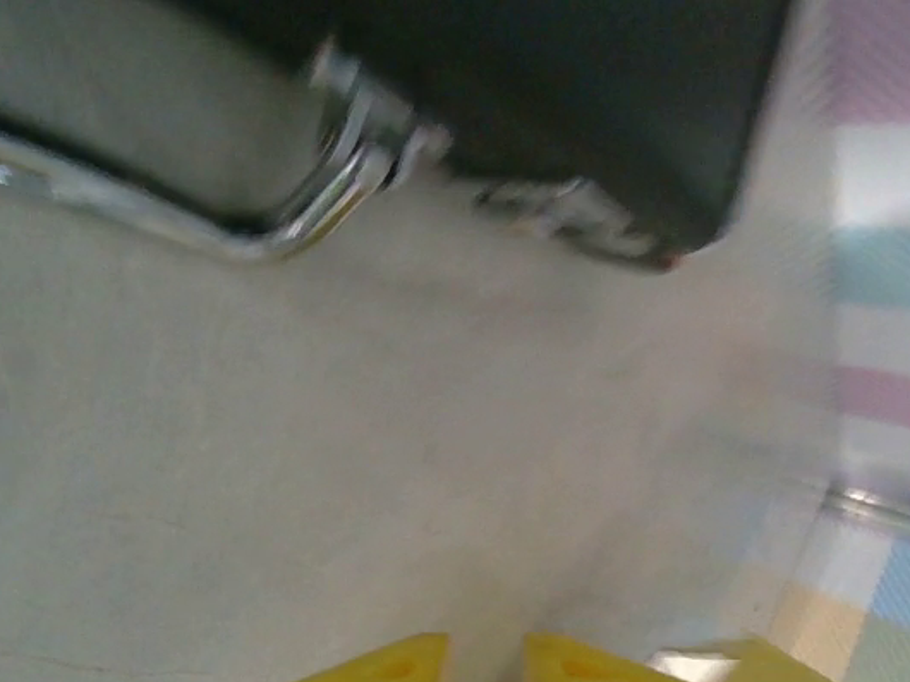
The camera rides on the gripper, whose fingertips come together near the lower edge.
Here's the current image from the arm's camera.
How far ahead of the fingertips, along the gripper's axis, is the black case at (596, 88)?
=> roughly 0.071 meters
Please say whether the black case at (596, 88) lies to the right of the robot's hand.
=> yes
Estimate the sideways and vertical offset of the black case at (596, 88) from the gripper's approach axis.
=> right 0.021 meters / up 0.072 meters
